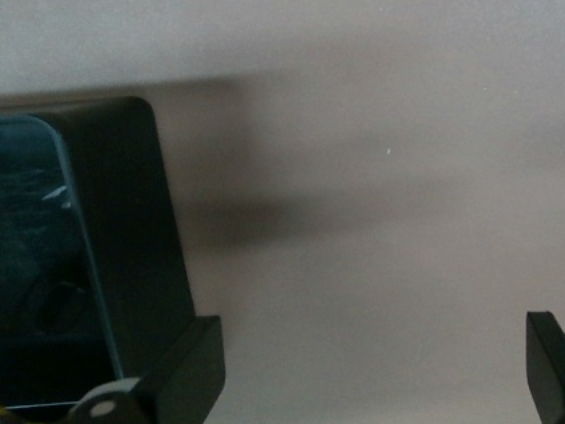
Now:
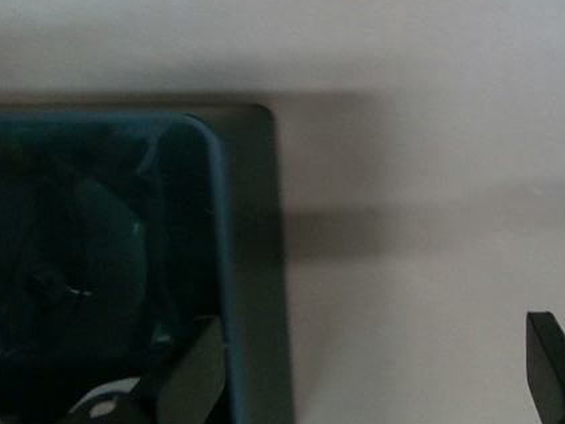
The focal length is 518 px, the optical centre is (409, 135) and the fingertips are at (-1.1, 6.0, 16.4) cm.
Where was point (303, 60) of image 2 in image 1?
[170, 53]
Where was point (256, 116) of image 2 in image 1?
[132, 109]
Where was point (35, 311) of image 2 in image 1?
out of view
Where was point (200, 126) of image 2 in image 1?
[44, 124]
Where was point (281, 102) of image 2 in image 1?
[156, 92]
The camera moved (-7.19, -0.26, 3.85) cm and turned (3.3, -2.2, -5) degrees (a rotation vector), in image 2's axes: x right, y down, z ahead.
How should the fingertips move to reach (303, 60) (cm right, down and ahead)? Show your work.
Match in image 1: (170, 53)
Lens distortion: small
Corrected for the turn = (170, 53) rotated by (-3.3, 2.2, 5) degrees = (202, 65)
Shift in x = 202 - 303 = -101 px
Pixels from centre = 202 - 409 = -207 px
Depth = (focal length * move right - pixels from centre * move ahead) / shift = (518 * (-7.19) - (-207) * 3.85) / (-101) = (-3724.42 - (-796.95)) / (-101) = -2927.47 / (-101) = 29.0 cm
Right of the camera = (x - centre x) * depth / focal length = (303 - 409) * 29.0 / 518 = -5.9 cm
Down from the camera = (y - centre y) * depth / focal length = (60 - 135) * 29.0 / 518 = -4.2 cm
From the fingertips = (right, down, depth) - fingertips = (-5.9, -4.2, 29.0) - (-1.1, 6.0, 16.4) = (-4.8, -10.2, 12.6) cm
Between the fingers? no
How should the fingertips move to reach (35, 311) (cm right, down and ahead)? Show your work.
Match in image 1: out of view, so can't triangulate
Depth by eye: about 30.3 cm
Right of the camera: about -22.2 cm
Down from the camera: about 10.4 cm
From the fingertips = (right, down, depth) - fingertips = (-22.2, 10.4, 30.3) - (-1.1, 6.0, 16.4) = (-21.1, 4.4, 13.9) cm
Between the fingers? no
